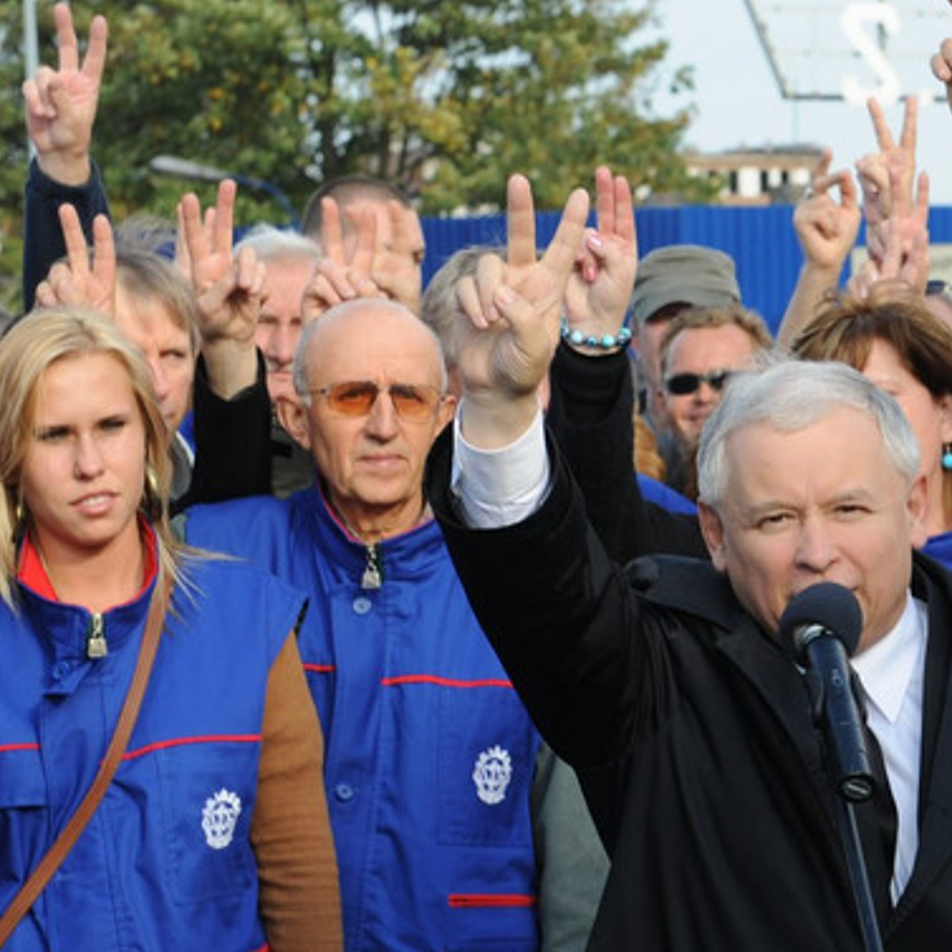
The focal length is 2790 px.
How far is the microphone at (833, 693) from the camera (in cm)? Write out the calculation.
Edge pixels: (828, 583), (847, 803)
Physical size across the view ≈ 23.8 cm
Size in pixels = √((847 - 828)² + (803 - 583)²) = 221 px
Depth = focal length · physical size / size in pixels = 2790 · 23.8 / 221 = 300.5 cm
